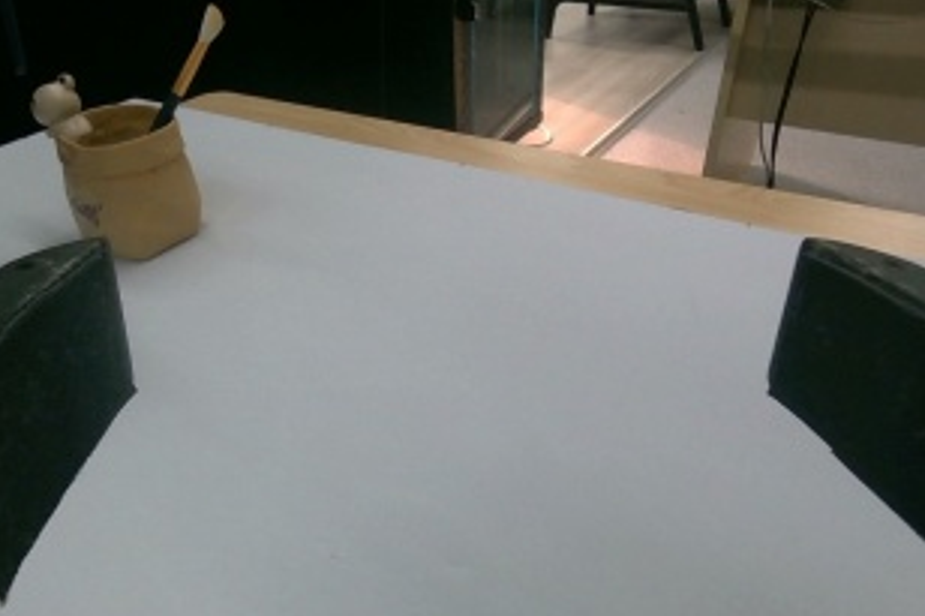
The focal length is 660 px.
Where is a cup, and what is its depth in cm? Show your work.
Pixel: (133, 193)
Endpoints: (70, 200), (187, 161)
Apparent size = √((187 - 70)² + (200 - 161)²) = 123 px
Real size ≈ 7.2 cm
Distance = focal length · real size / apparent size = 660 · 7.2 / 123 = 38.6 cm
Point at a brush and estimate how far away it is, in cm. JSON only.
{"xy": [214, 19], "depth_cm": 37.6}
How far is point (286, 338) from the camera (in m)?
0.331
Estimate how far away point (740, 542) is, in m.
0.220
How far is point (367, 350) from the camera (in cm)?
32.0
